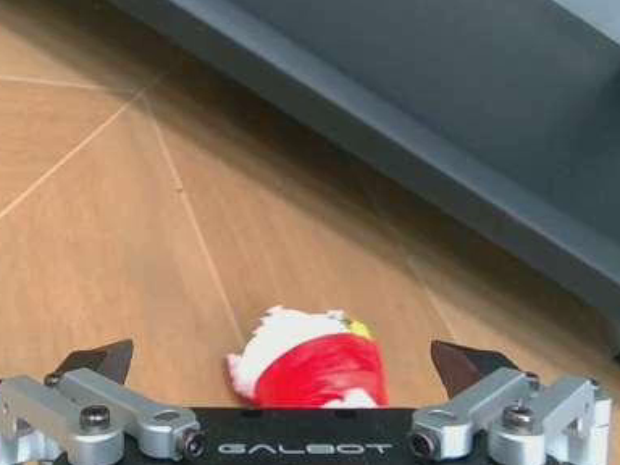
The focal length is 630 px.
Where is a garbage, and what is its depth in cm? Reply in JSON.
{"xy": [305, 360], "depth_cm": 24.1}
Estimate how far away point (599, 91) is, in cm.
49.0
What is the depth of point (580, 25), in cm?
60.9
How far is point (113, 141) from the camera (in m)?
0.340
